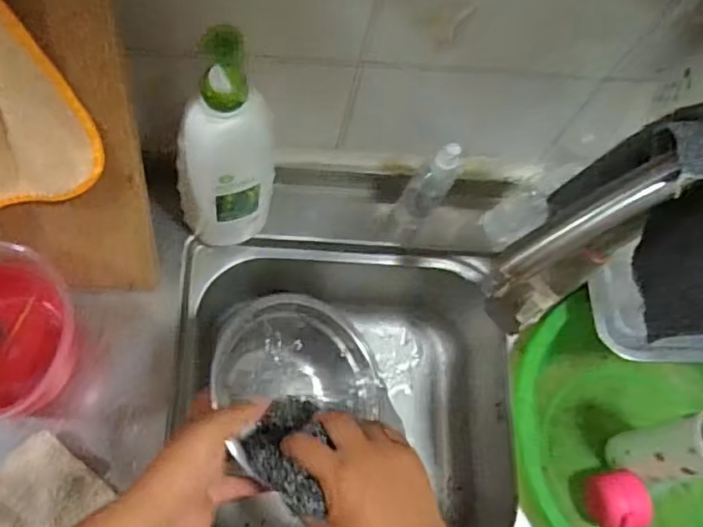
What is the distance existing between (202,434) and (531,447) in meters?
0.398

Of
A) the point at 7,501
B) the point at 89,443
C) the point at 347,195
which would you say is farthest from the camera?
the point at 347,195

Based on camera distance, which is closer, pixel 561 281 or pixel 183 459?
pixel 183 459

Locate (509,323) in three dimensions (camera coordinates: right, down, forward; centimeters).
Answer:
(15.8, 6.5, 68.3)

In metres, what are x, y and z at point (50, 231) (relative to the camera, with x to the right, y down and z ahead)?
(-0.288, -0.031, 0.555)

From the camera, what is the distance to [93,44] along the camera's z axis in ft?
1.350

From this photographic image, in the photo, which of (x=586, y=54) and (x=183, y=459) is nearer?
(x=183, y=459)

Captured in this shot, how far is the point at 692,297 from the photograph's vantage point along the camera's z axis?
41.1 cm

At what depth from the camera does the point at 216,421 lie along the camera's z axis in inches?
16.96

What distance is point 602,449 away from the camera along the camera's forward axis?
2.616ft

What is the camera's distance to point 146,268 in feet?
2.027

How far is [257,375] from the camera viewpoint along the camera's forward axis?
53.2 cm

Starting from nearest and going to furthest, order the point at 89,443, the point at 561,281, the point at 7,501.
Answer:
the point at 7,501 → the point at 89,443 → the point at 561,281

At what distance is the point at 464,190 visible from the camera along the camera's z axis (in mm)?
786

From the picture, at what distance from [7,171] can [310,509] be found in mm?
356

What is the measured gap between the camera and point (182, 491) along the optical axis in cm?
39.3

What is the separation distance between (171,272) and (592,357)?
1.754 ft

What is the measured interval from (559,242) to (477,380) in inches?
18.27

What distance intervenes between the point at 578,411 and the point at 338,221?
1.248 ft

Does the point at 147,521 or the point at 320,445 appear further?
the point at 320,445

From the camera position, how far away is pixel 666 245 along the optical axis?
16.72 inches

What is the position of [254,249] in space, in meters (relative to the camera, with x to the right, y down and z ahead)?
(-0.117, -0.015, 0.725)

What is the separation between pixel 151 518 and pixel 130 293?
0.321 metres
